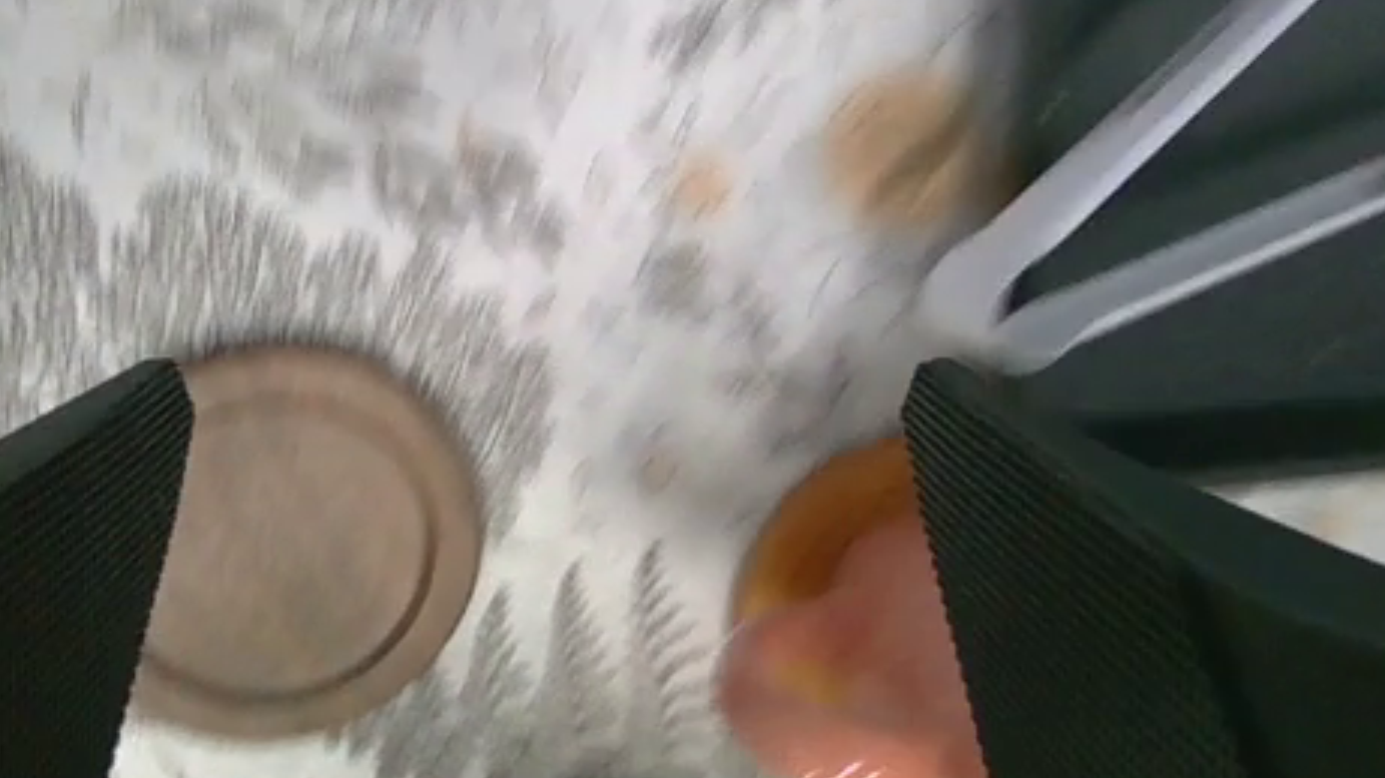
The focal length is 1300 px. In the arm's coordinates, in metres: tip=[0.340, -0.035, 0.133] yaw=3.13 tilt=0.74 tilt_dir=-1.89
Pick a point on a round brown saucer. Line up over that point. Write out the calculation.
Round brown saucer: pixel (328, 527)
Spot straight below the gripper: (392, 191)
Gap right in the picture: about -0.016 m
Gap up in the picture: about -0.073 m
Picture right, in the arm's axes = (cos(yaw), sin(yaw)) = (cos(3.13), sin(3.13)) = (-1.000, 0.012)
Picture up, in the arm's axes = (-sin(yaw), cos(yaw)) = (-0.012, -1.000)
Move = gap right * picture right + gap up * picture up = -0.016 * (-1.000, 0.012) + (-0.073) * (-0.012, -1.000) = (0.017, 0.073) m
Goal = tip + move = (0.340, -0.035) + (0.017, 0.073) = (0.357, 0.038) m
Distance to move = sqrt(0.017^2 + 0.073^2) = 0.075 m
Lined up before the move (within 0.02 m)? 0.075 >= 0.02, so no
